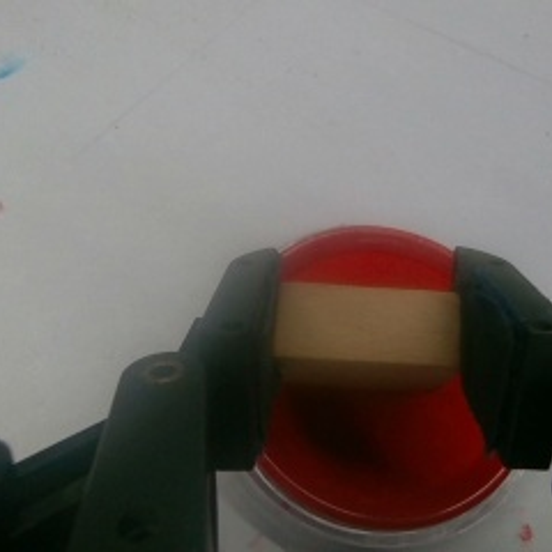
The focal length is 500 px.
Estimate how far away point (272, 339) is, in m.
0.08
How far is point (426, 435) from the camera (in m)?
0.11
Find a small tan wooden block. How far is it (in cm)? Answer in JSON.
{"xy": [364, 339], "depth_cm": 8.5}
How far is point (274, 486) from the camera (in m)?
0.11
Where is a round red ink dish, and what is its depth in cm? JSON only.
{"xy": [376, 468], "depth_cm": 10.8}
